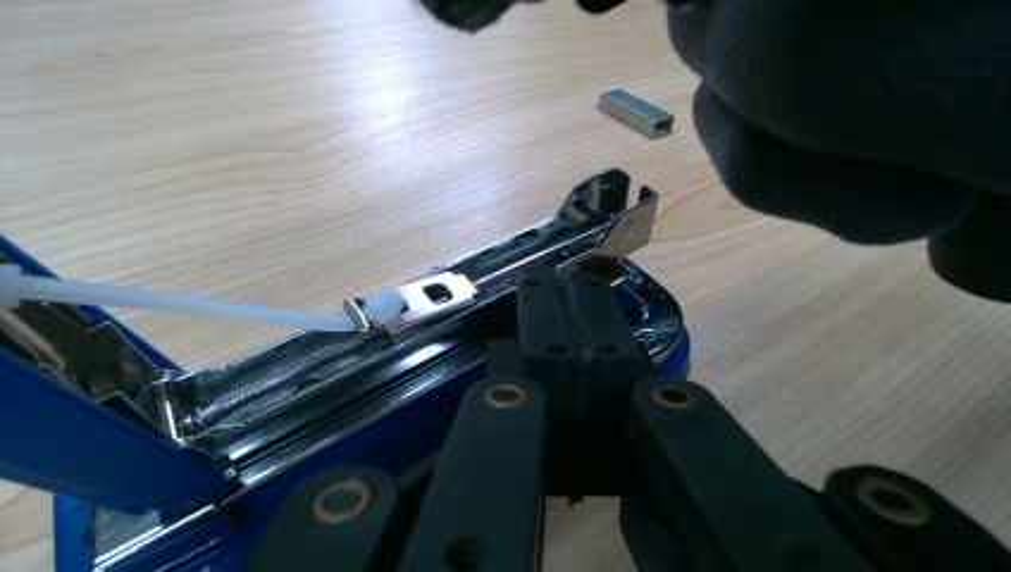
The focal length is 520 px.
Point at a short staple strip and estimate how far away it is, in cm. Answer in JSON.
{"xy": [637, 113], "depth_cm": 23.0}
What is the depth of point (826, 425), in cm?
12.1
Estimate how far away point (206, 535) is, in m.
0.083
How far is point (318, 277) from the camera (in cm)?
15.4
